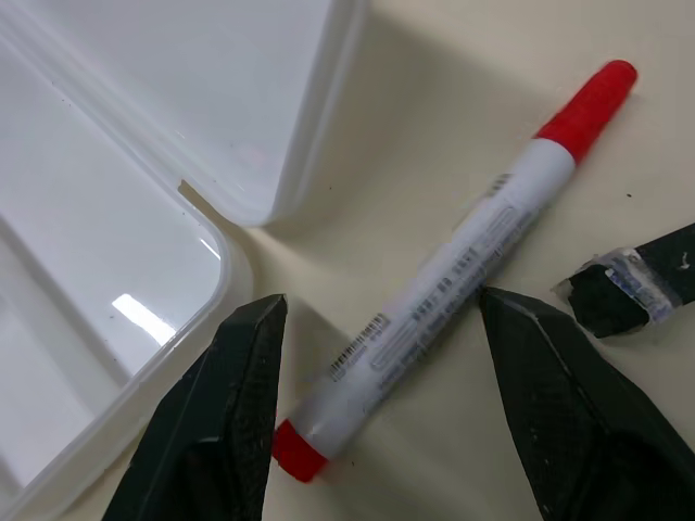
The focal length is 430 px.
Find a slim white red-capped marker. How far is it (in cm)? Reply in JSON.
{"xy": [319, 428], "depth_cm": 9.5}
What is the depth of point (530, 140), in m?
0.115
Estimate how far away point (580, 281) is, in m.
0.089
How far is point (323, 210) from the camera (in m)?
0.117
